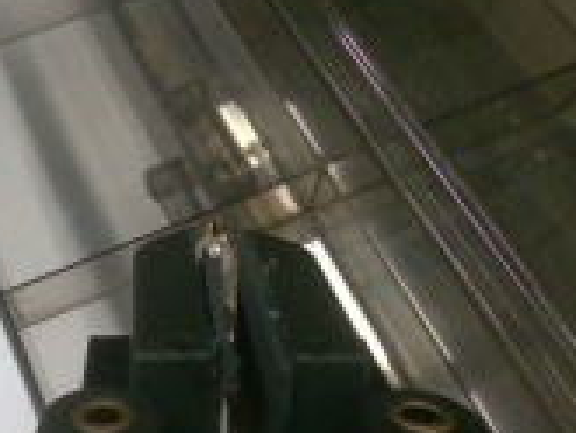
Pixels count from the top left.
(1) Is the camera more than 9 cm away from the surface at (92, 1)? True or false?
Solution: True.
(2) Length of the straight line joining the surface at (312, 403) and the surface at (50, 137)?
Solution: 19.3 cm.
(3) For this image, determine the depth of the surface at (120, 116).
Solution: 25.5 cm.
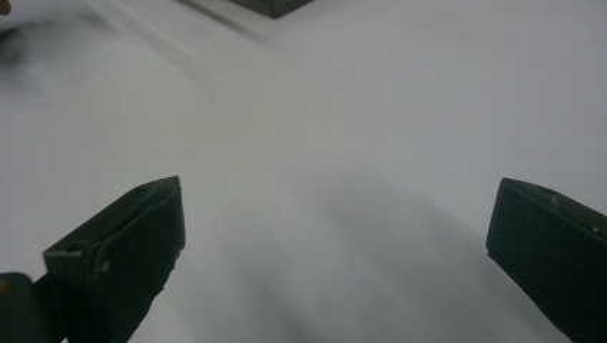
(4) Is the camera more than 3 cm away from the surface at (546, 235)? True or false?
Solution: True.
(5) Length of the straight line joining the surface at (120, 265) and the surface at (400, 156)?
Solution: 15.5 cm.
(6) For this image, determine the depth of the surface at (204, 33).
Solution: 30.5 cm.
